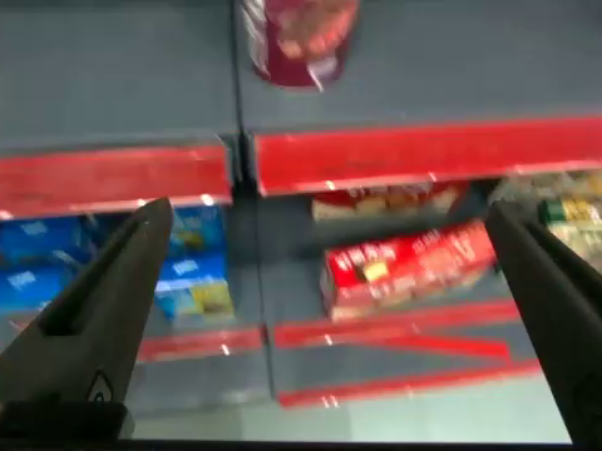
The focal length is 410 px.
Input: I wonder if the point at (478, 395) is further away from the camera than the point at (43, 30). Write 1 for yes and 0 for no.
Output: 1
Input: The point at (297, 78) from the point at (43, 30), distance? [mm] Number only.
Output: 213
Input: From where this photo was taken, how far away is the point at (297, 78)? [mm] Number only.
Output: 319
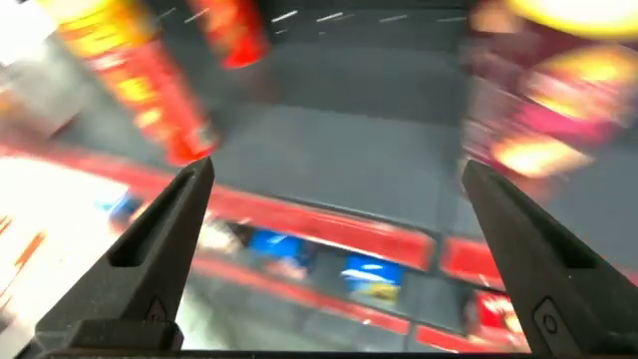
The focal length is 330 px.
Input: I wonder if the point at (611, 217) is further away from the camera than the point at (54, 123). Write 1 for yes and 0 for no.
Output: 0
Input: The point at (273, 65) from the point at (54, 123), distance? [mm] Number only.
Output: 361
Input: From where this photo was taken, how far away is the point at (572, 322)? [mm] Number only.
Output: 69
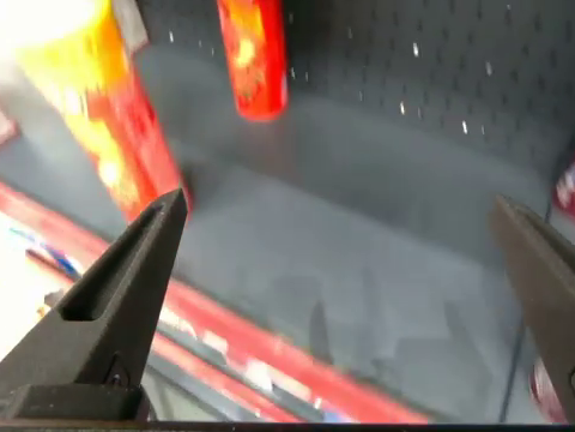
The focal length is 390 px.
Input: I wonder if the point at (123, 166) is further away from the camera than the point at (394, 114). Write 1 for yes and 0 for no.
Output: 0
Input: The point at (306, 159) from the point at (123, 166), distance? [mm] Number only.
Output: 214
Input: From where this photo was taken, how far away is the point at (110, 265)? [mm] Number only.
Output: 93
